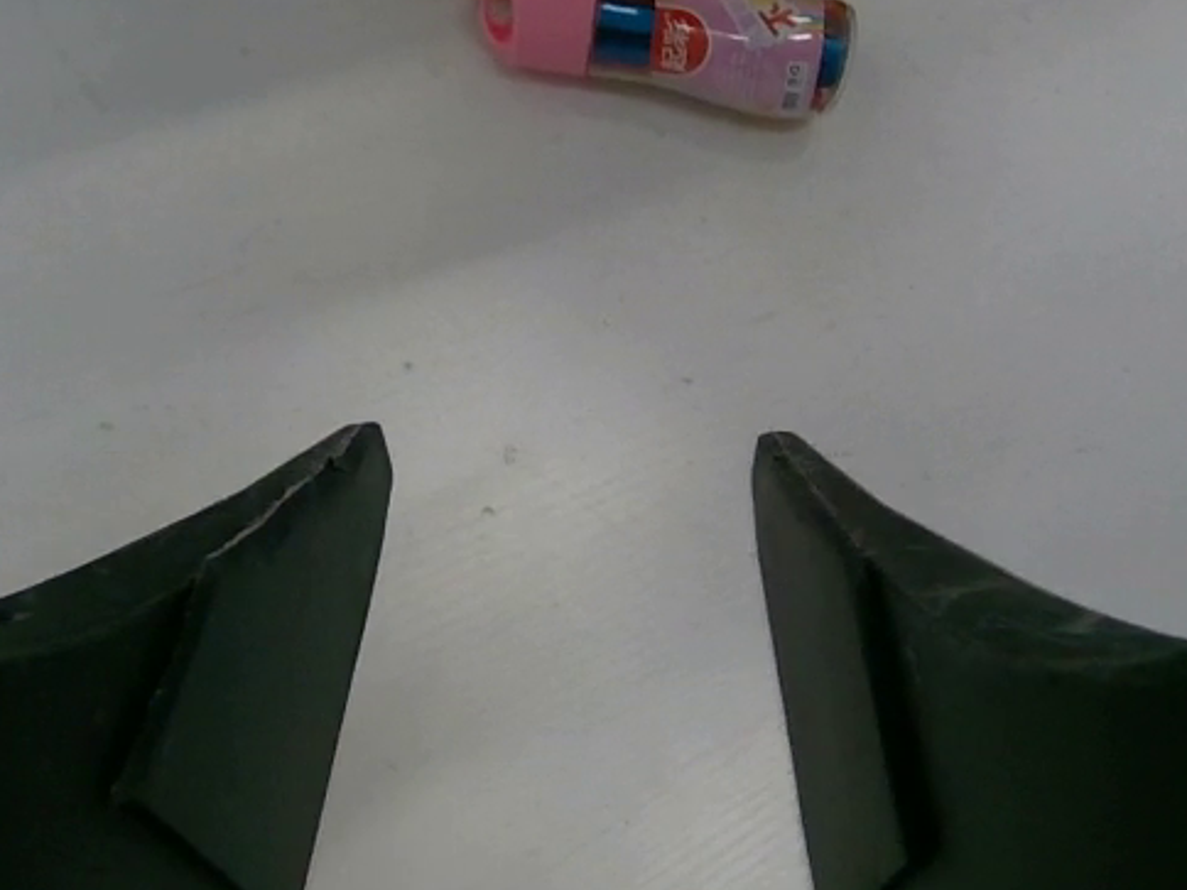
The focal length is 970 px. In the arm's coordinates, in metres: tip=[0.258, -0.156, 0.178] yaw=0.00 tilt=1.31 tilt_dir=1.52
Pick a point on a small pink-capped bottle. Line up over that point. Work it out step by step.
Small pink-capped bottle: pixel (658, 20)
Where the gripper would land: (491, 612)
Gap right in the image ≈ 0.046 m
Gap up in the image ≈ 0.197 m
Image right, in the arm's axes = (cos(yaw), sin(yaw)) = (cos(0.00), sin(0.00)) = (1.000, 0.000)
Image up, in the arm's axes = (-sin(yaw), cos(yaw)) = (0.000, 1.000)
Move = gap right * image right + gap up * image up = 0.046 * (1.000, 0.000) + 0.197 * (0.000, 1.000) = (0.046, 0.197) m
New position = tip + move = (0.258, -0.156) + (0.046, 0.197) = (0.304, 0.041) m
Distance to move = sqrt(0.046^2 + 0.197^2) = 0.202 m
Lined up to begin with (within 0.02 m)? 0.202 >= 0.02, so no
